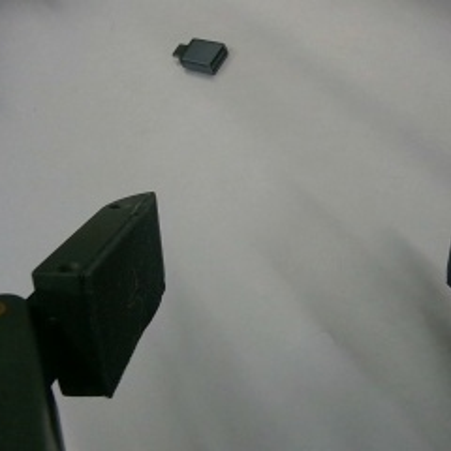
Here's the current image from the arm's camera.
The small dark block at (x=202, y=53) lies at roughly 18.8 cm from the camera.
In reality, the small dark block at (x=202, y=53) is 1.6 cm wide.
